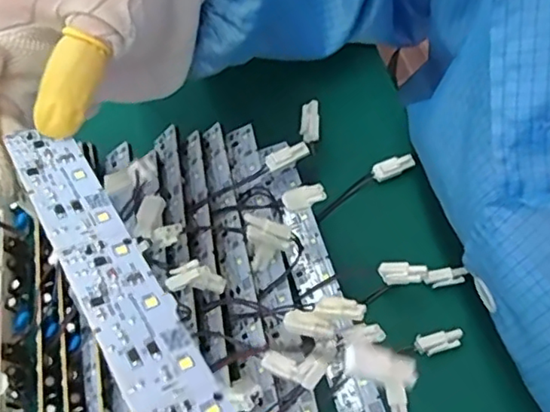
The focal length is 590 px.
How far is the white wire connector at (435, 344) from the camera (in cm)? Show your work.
Endpoints: (413, 347), (463, 335)
Actual span ≈ 2.9 cm
Apparent span = sqrt((463 - 413)^2 + (347 - 335)^2) = 51 px
Depth = focal length * actual span / apparent span = 590 * 2.9 / 51 = 33.5 cm
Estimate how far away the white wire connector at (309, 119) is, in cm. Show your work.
Endpoints: (309, 100), (309, 144)
Actual span ≈ 2.8 cm
Apparent span = 144 - 100 = 44 px
Depth = focal length * actual span / apparent span = 590 * 2.8 / 44 = 37.5 cm
